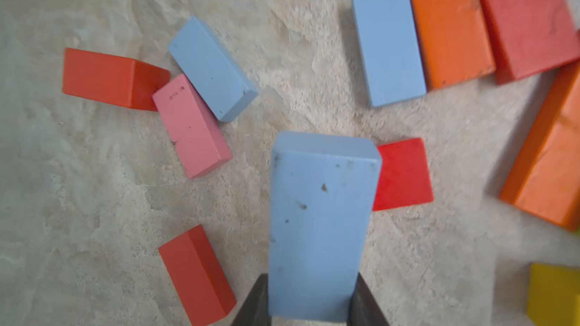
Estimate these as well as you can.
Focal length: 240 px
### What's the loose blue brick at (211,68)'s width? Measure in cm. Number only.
3

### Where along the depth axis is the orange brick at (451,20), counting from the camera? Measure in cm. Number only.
12

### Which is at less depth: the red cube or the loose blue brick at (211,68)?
red cube

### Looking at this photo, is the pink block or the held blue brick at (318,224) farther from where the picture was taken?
pink block

